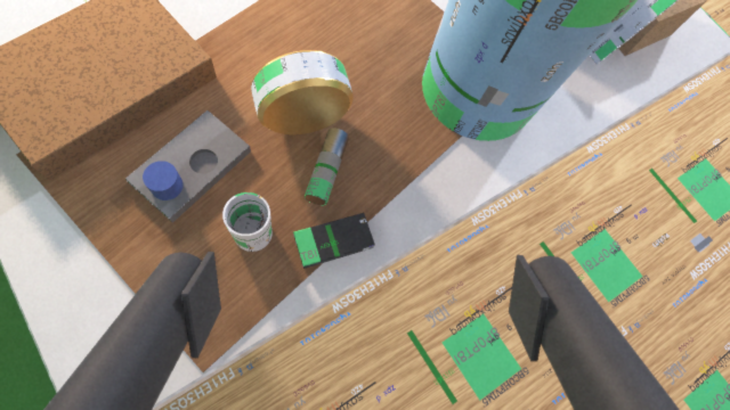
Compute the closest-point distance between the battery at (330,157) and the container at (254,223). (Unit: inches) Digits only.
1.5
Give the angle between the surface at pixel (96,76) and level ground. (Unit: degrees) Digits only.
0
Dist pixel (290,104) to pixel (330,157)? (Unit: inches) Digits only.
2.4
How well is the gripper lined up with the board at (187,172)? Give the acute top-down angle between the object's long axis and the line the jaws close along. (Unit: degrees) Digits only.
51
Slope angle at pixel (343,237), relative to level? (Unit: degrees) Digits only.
0
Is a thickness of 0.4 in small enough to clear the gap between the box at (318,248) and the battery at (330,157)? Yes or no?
yes
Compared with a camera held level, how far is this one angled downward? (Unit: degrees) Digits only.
68
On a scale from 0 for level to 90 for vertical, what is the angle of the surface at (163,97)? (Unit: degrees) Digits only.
90
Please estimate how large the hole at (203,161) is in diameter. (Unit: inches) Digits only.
1.0
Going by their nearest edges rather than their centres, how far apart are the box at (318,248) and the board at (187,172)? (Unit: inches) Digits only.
3.3
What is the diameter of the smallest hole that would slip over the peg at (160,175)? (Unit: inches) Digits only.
1.1
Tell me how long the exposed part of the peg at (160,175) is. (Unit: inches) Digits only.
0.8
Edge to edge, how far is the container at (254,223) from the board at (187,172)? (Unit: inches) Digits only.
1.6
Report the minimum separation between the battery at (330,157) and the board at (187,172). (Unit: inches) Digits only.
2.4
